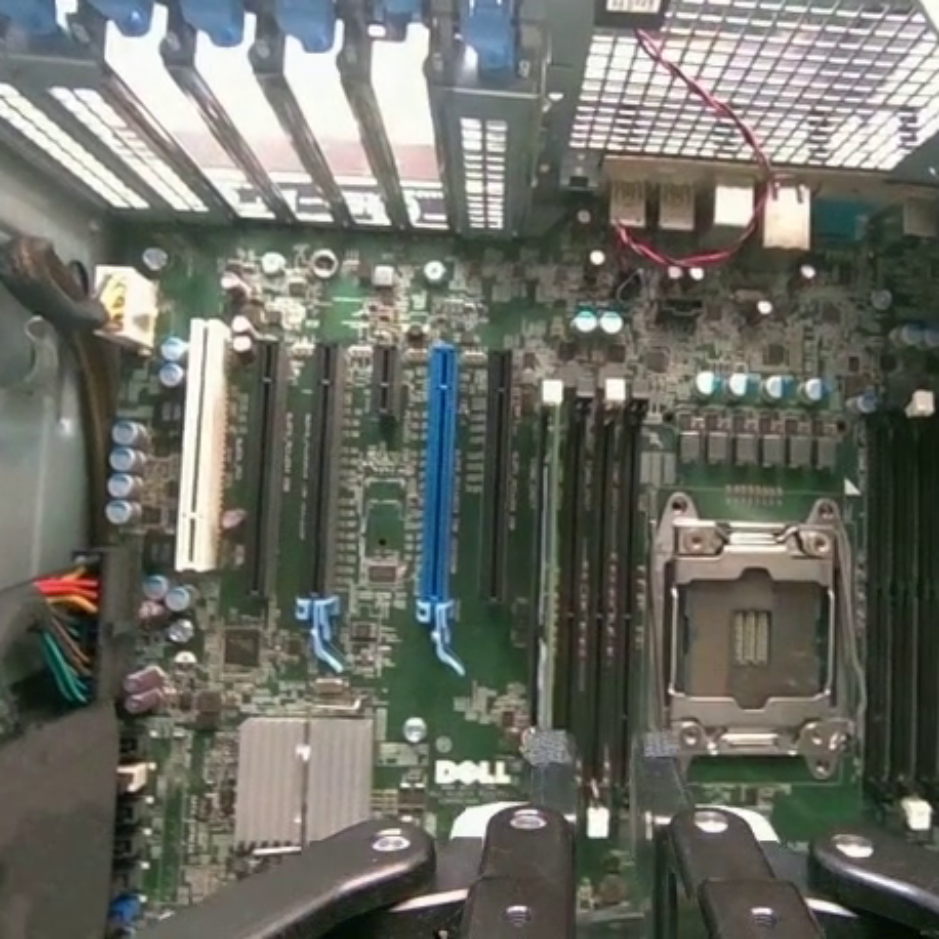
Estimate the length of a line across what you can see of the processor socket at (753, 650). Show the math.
Real size: about 8.4 cm
Edge pixels: (753, 523), (753, 753)
Apparent size = 753 - 523 = 230 px
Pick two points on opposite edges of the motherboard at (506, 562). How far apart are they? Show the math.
Real size: about 28.3 cm
Edge pixels: (141, 570), (914, 555)
Apparent size = sqrt((914 - 141)^2 + (570 - 555)^2) = 773 px
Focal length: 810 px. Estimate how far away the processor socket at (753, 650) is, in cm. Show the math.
Depth = focal length * real size / apparent size = 810 * 8.4 / 230 = 29.6 cm
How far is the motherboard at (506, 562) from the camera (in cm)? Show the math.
Depth = focal length * real size / apparent size = 810 * 28.3 / 773 = 29.7 cm
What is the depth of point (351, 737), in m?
0.282
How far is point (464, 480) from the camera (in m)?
0.296
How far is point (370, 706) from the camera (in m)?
0.288
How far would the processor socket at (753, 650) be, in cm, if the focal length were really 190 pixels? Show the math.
Depth = focal length * real size / apparent size = 190 * 8.4 / 230 = 6.9 cm
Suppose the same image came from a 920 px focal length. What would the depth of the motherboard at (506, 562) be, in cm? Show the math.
Depth = focal length * real size / apparent size = 920 * 28.3 / 773 = 33.7 cm
